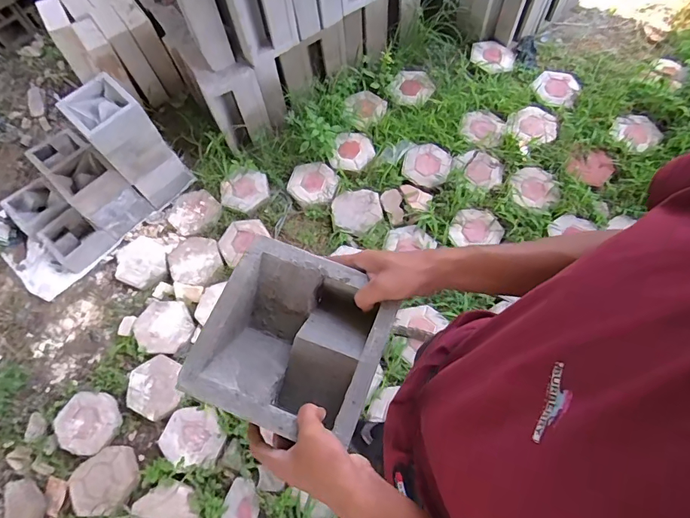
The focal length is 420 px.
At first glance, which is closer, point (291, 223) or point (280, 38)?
point (280, 38)

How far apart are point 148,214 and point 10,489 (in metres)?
1.06

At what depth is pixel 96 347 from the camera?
1596 mm

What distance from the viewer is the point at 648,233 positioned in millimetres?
261

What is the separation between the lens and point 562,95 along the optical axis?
1.97 m

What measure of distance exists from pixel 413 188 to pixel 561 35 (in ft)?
4.39

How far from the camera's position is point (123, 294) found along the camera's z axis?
5.522 ft

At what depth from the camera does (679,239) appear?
231 mm

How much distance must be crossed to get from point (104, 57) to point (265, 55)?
67.2 centimetres

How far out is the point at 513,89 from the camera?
1992 millimetres

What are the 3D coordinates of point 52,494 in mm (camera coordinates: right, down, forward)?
(-981, 789, 1422)

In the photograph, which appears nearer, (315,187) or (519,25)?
(315,187)

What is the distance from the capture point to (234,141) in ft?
5.74

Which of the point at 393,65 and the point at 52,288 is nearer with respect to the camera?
the point at 52,288

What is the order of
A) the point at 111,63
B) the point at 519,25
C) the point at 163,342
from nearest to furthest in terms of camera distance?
the point at 163,342, the point at 111,63, the point at 519,25

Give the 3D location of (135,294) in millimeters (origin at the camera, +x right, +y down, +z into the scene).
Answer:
(-826, 141, 1675)

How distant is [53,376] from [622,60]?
286.5cm

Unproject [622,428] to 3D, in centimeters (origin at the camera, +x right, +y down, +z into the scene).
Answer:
(12.9, 7.9, 19.8)

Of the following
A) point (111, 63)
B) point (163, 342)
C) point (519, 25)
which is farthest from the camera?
point (519, 25)

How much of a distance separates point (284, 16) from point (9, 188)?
1.49 meters

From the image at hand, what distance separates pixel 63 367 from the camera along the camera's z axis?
1.56 metres

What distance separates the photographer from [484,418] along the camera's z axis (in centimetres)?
31.5

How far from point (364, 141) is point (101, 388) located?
4.603ft
